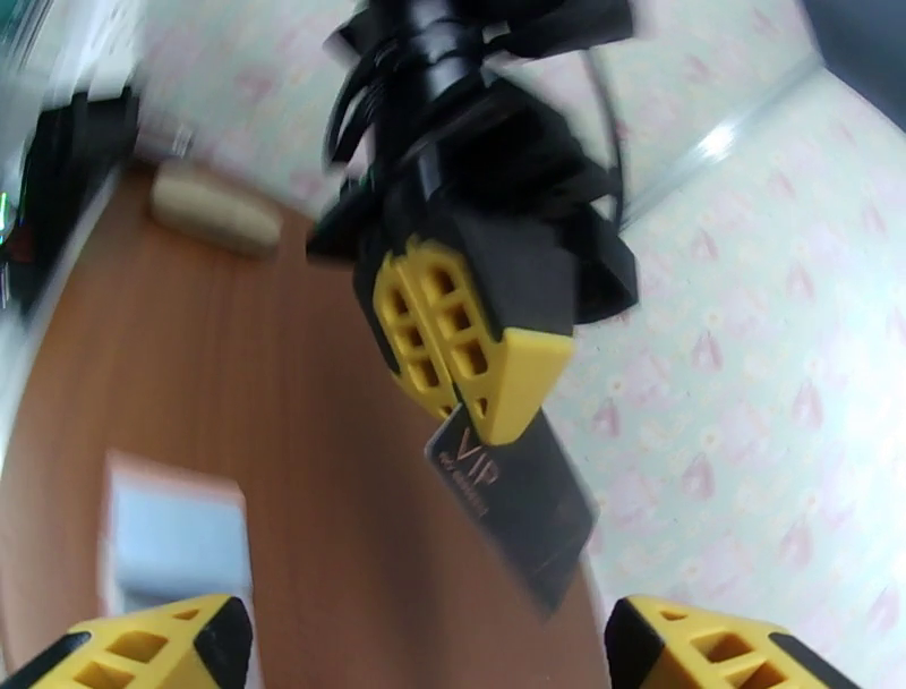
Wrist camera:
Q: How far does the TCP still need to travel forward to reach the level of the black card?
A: 5.3 cm
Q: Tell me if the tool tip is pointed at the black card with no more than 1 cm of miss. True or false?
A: false
